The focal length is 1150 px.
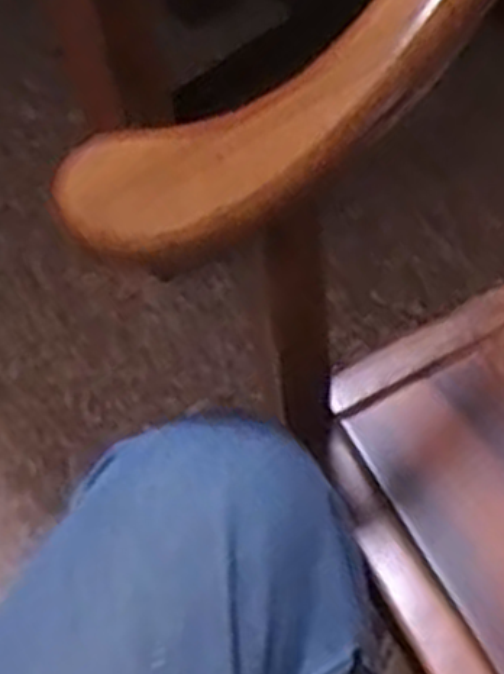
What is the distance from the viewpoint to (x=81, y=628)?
481mm

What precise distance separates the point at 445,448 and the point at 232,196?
286 mm

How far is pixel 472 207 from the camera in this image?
1.286m

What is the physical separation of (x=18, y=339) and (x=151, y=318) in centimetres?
18.7

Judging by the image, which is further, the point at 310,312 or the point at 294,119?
the point at 310,312

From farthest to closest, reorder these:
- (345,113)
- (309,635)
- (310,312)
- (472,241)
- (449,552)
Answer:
1. (472,241)
2. (449,552)
3. (310,312)
4. (309,635)
5. (345,113)

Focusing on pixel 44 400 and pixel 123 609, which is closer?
pixel 123 609

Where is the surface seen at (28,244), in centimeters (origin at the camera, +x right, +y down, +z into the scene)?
(-26.8, -11.3, 139.2)

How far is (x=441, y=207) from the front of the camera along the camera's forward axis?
128.2cm

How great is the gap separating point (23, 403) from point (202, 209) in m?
0.878

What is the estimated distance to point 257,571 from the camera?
492mm

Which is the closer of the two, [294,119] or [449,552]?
[294,119]

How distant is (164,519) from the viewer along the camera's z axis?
49.6 cm

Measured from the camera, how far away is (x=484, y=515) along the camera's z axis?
2.140ft

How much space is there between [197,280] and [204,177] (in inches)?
29.19

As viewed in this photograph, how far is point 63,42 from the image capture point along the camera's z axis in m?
1.401

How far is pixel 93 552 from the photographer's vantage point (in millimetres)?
500

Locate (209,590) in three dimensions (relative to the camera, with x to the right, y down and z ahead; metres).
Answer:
(-0.017, 0.103, 0.485)

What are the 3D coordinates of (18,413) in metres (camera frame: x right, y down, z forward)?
(-0.257, 0.083, 1.298)

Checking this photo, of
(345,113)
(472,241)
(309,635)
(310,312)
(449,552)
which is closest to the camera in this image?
(345,113)

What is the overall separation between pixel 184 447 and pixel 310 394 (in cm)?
12.5

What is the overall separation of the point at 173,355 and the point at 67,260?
19.3 cm

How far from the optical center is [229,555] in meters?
0.489
